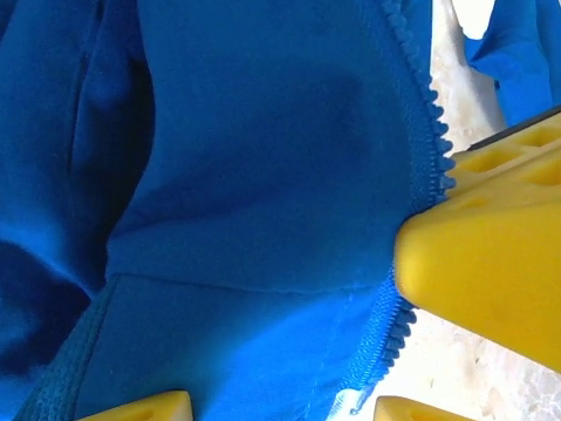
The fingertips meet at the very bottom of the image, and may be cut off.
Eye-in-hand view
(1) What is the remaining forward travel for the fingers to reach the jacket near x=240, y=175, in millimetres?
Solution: 25mm
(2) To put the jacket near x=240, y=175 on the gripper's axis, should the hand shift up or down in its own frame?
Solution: up
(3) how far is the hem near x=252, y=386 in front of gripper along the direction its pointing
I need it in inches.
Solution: 0.4in
